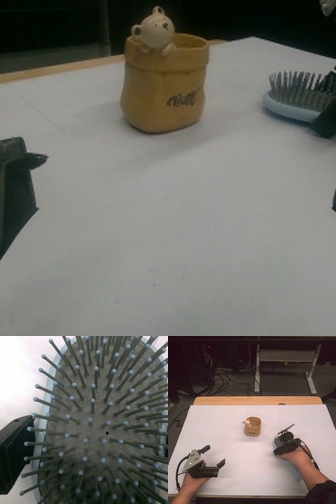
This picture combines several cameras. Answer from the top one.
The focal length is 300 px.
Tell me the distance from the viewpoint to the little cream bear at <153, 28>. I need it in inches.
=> 12.0 in
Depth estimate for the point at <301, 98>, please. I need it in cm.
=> 43.1 cm
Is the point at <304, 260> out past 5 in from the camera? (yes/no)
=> yes
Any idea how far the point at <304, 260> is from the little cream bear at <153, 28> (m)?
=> 0.254 m
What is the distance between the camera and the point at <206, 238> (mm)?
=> 248 mm
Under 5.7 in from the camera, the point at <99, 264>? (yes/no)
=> no
